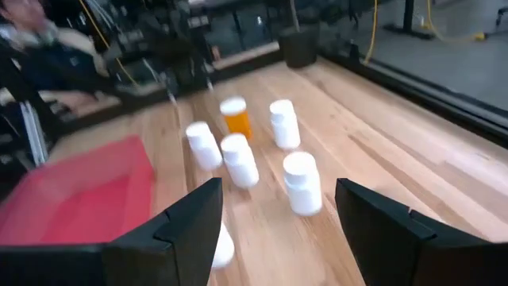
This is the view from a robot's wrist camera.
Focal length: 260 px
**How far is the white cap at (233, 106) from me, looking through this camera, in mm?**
Maybe 447 mm.

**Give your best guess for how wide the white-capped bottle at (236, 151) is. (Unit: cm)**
I'd estimate 3.8 cm.

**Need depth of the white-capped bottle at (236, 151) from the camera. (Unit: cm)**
Roughly 33.6 cm.

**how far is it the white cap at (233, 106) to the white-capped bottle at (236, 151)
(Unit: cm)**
approx 13.4 cm

